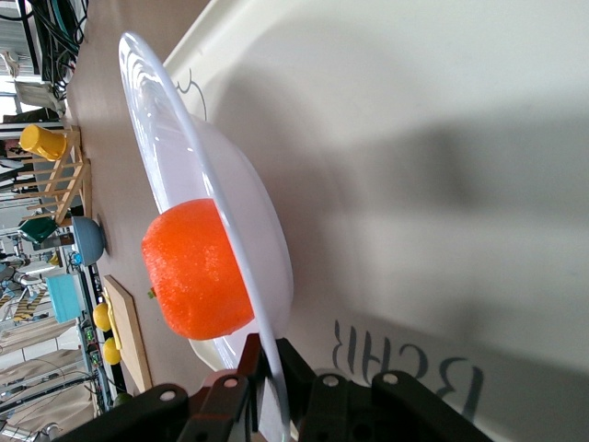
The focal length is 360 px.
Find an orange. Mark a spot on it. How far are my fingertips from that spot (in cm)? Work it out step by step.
Where the fingertips would meet: at (273, 352), depth ≈ 16.4 cm
Orange: at (195, 275), depth ≈ 15.5 cm
Forward = object depth - fingertip depth = 15.5 - 16.4 = -0.9 cm
Right of the fingertips ≈ -3.3 cm
Down from the fingertips ≈ -3.6 cm
Straight-line distance = sqrt(forward^2 + right^2 + down^2) = sqrt((-0.9)^2 + (-3.3)^2 + (-3.6)^2) = 5.0 cm
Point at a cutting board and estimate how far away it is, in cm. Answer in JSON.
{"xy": [133, 358], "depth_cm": 78.7}
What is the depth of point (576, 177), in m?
0.091
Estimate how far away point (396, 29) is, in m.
0.125
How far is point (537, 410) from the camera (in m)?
0.112
